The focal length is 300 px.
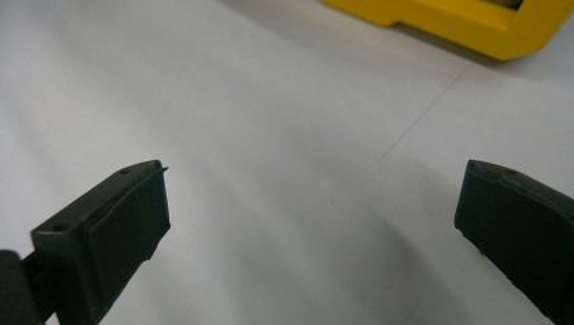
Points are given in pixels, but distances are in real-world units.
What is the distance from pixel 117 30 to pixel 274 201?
0.18m

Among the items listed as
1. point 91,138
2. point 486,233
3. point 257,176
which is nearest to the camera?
point 486,233

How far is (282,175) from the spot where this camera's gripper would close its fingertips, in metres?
0.03

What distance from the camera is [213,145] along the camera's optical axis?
149 mm

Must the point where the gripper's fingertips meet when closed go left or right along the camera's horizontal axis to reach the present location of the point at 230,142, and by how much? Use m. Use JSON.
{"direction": "left", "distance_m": 0.037}

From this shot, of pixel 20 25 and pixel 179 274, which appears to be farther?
pixel 20 25

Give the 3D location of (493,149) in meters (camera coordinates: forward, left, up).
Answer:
(0.134, -0.095, 0.006)

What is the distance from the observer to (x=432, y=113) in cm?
14.7

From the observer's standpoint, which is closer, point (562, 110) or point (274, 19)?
point (562, 110)

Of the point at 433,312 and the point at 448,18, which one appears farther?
the point at 448,18

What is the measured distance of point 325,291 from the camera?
0.11 m

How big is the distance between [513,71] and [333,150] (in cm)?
10.9

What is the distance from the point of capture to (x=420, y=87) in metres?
0.16

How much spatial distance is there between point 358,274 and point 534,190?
0.06m

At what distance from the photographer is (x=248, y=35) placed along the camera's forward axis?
7.58 inches

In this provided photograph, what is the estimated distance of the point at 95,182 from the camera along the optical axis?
14.3 cm

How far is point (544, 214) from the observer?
2.53 inches

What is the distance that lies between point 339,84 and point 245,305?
11.9 cm

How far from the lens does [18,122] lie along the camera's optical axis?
169mm

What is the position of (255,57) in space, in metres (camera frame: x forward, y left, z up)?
(0.181, 0.019, 0.064)

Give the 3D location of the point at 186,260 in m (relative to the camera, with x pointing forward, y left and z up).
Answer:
(0.121, 0.041, -0.040)

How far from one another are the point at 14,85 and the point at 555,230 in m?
0.27

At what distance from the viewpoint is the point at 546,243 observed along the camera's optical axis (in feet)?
0.21

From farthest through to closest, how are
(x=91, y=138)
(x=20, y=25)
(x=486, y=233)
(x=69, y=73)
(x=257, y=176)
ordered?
(x=20, y=25)
(x=69, y=73)
(x=91, y=138)
(x=257, y=176)
(x=486, y=233)

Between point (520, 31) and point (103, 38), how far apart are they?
247mm

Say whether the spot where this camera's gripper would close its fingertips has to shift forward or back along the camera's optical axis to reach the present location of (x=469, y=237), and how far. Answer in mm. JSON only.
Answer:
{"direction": "back", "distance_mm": 25}

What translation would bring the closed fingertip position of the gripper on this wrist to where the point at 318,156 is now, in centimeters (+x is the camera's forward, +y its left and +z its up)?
(2.8, -0.7, 0.9)
